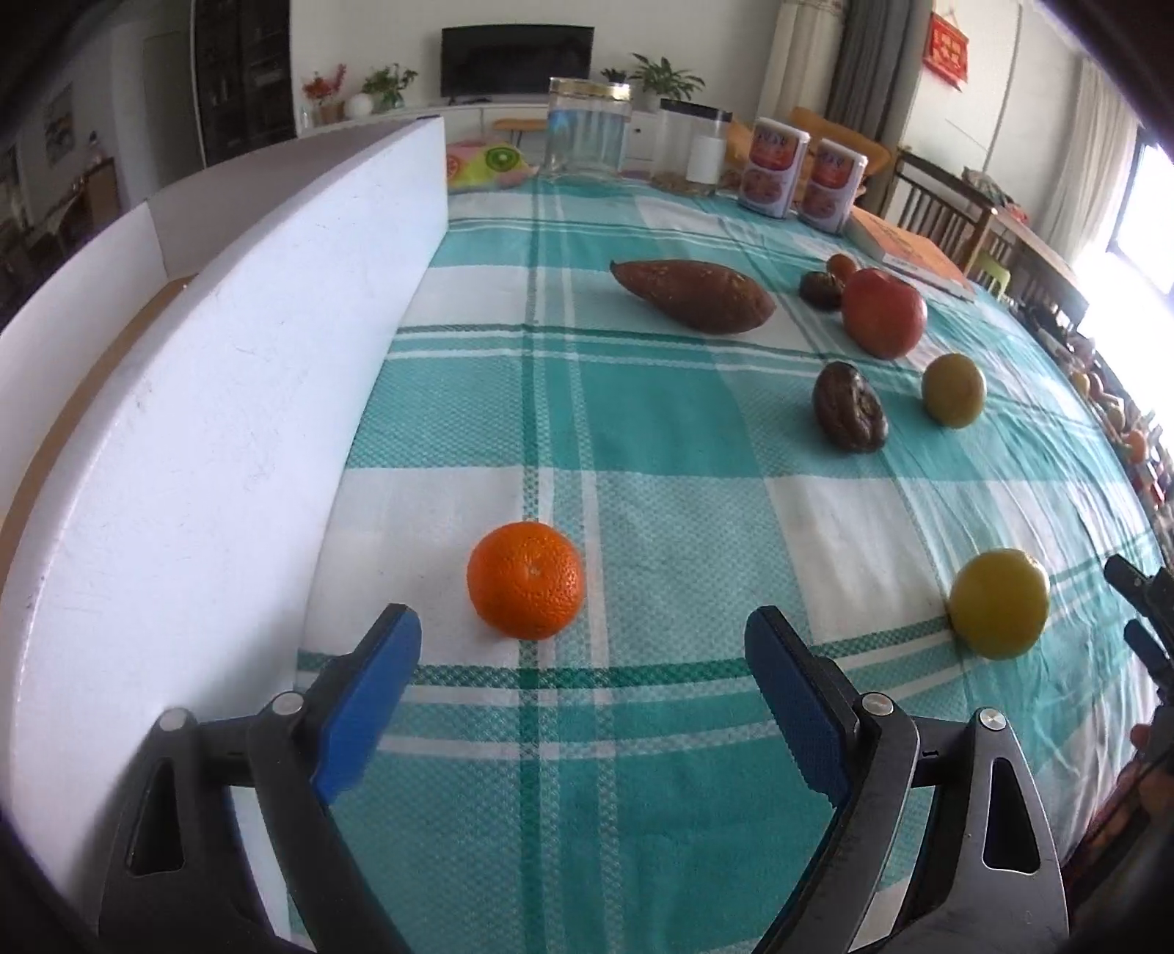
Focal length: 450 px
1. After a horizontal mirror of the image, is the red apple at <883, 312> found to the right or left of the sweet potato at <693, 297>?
left
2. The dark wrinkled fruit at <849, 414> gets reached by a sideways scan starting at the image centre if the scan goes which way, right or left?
right
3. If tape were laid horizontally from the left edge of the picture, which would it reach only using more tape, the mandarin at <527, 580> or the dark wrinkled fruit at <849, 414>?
the dark wrinkled fruit
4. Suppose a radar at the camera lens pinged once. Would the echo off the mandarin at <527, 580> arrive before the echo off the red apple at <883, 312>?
yes
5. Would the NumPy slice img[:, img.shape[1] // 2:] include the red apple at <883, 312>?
yes
